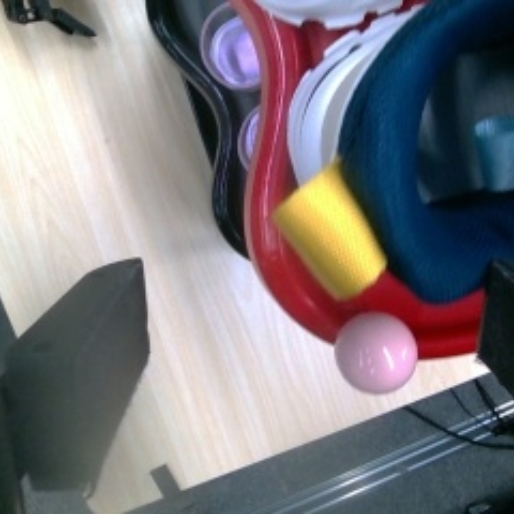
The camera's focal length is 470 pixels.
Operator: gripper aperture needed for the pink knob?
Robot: 3.0 centimetres
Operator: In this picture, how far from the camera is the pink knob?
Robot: 16.9 centimetres
